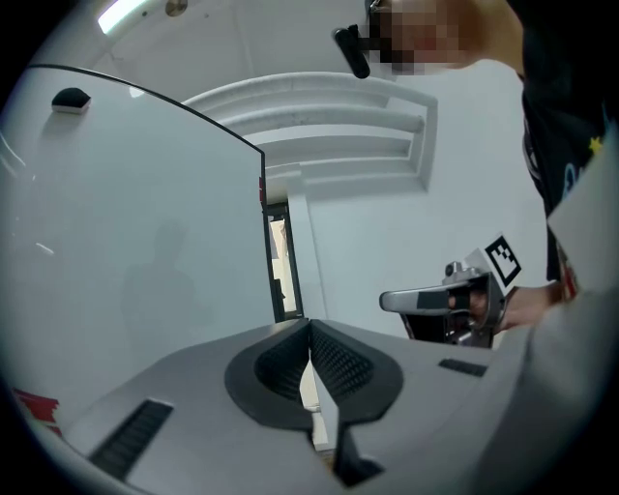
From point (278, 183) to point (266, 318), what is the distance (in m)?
0.84

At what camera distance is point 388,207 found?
2.867 feet

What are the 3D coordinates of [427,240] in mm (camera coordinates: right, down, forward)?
(788, -41, 806)

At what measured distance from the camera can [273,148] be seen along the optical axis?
904 millimetres

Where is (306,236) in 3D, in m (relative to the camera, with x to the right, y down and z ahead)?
(-0.012, -0.056, 0.795)

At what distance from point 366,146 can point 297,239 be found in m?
0.91

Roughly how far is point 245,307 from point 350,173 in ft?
3.33

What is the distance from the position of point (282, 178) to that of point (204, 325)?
0.90 m

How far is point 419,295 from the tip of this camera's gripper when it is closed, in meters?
0.12

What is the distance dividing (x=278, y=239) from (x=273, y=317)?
2.552 feet

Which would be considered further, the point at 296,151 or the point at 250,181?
the point at 296,151

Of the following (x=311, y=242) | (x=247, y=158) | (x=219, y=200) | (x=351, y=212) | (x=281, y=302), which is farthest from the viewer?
(x=351, y=212)

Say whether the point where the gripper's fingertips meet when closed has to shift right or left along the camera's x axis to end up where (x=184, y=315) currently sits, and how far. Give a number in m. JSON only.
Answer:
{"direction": "left", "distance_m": 0.270}

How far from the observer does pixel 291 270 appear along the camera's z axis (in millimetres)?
1039

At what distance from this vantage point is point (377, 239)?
2.699ft

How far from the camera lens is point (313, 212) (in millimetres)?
877

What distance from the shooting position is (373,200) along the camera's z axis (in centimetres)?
88.9

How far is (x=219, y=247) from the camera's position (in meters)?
0.35

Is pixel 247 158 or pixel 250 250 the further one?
pixel 247 158

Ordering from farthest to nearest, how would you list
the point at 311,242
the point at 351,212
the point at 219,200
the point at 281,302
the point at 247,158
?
1. the point at 351,212
2. the point at 311,242
3. the point at 247,158
4. the point at 281,302
5. the point at 219,200

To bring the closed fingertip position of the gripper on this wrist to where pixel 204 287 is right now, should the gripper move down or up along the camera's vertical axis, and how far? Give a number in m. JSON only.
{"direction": "down", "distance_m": 0.042}

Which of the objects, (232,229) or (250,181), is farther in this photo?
(250,181)

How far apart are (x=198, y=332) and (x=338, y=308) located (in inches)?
25.36

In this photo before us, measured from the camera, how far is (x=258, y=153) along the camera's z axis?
577 millimetres

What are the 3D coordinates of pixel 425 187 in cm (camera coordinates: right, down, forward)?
(89.9, -45.9, 90.6)

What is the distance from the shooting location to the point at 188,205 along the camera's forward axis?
30.0cm

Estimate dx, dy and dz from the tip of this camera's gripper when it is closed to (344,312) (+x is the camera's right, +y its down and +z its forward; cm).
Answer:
(18.6, 30.1, 61.8)
